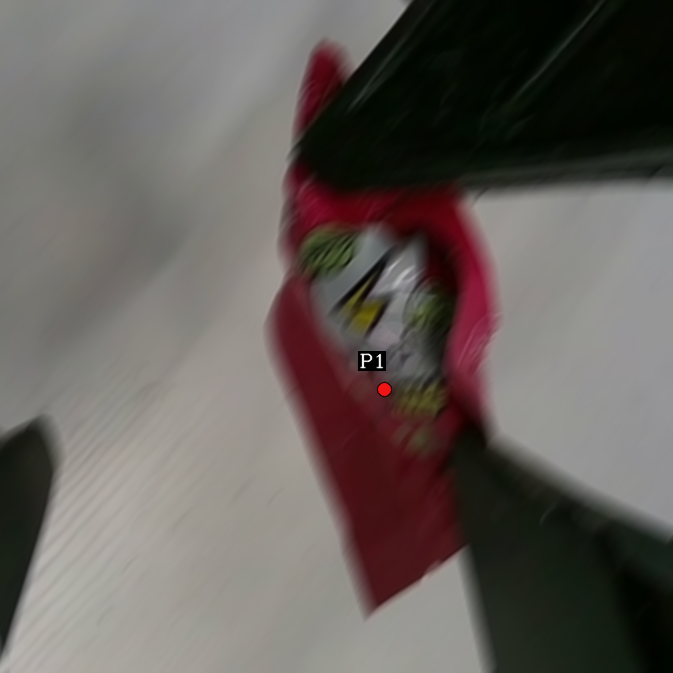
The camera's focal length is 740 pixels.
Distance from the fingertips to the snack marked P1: 0.031 metres.
